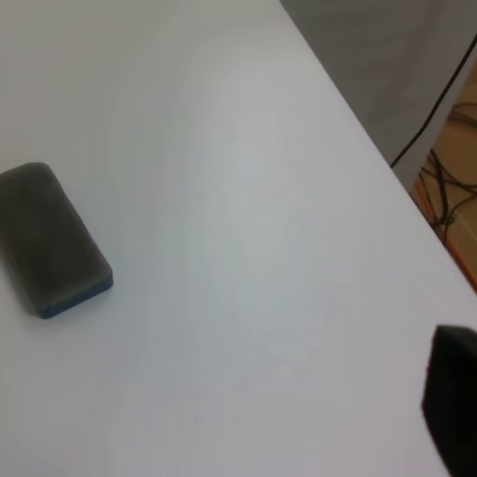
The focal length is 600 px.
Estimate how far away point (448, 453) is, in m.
0.11
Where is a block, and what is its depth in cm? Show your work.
Position in the image: (43, 239)
Edge pixels: (1, 259), (80, 217)
Size in pixels = sqrt((80 - 1)**2 + (259 - 217)**2) = 89 px
True size ~ 5.0 cm
Depth = focal length * true size / size in pixels = 600 * 5.0 / 89 = 33.7 cm
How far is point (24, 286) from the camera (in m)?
0.33
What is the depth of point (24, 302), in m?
0.34
